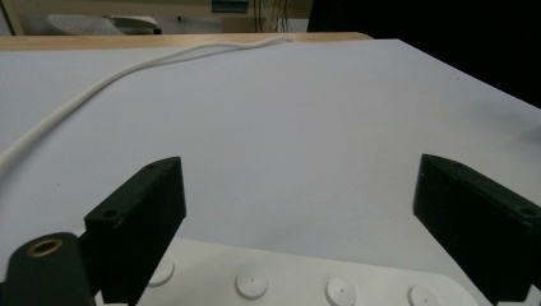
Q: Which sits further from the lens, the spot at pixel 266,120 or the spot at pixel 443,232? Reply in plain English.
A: The spot at pixel 266,120, I'd say.
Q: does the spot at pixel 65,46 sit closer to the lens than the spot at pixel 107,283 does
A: no
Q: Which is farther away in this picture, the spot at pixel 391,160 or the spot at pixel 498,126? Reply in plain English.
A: The spot at pixel 498,126, it's more distant.
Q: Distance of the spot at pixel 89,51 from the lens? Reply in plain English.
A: About 32.0 cm from the camera.
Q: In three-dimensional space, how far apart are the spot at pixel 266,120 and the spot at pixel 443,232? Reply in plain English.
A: My estimate is 21.5 cm.
